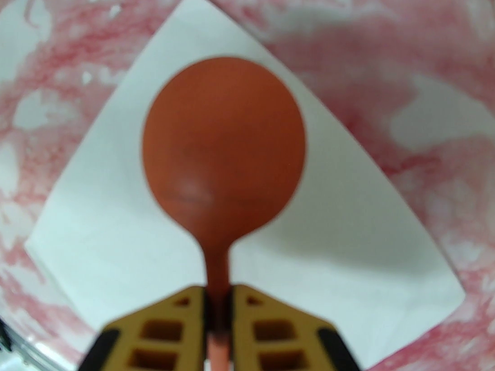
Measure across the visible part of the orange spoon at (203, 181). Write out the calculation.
Real span ≈ 3.5 cm
Endpoints: (141, 151), (275, 216)
Span in the image = √((275 − 141)² + (216 − 151)²) = 149 px
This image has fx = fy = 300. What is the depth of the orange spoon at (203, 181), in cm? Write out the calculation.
Depth = focal length × real span / span in the image = 300 × 3.5 / 149 = 7.0 cm
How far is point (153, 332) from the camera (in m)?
0.068
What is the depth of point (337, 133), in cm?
10.7
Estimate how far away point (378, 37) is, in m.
0.097
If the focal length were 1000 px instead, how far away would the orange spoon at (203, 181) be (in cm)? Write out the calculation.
Depth = focal length × real span / span in the image = 1000 × 3.5 / 149 = 23.5 cm
